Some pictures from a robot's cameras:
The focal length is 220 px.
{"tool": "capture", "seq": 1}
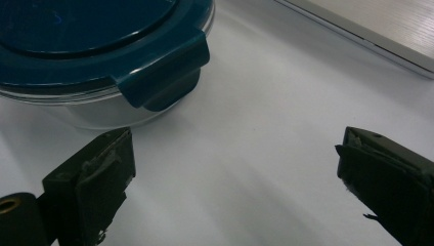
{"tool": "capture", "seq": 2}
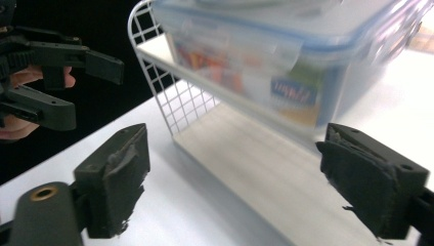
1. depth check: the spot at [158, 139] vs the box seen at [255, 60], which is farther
The spot at [158, 139]
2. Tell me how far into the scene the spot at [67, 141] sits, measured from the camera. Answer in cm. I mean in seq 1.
Approximately 15.9 centimeters
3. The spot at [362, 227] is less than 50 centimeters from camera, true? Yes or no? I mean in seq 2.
Yes
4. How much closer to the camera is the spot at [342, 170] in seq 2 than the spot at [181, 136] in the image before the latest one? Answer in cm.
7.6 centimeters
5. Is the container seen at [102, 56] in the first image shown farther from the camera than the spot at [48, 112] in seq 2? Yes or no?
No
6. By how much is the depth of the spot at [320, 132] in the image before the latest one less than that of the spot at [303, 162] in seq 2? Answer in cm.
19.1 centimeters
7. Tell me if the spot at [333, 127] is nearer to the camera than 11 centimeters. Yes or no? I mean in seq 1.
No
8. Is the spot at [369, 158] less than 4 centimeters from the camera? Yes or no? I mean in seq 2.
No
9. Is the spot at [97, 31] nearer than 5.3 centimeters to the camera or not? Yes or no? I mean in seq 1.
No
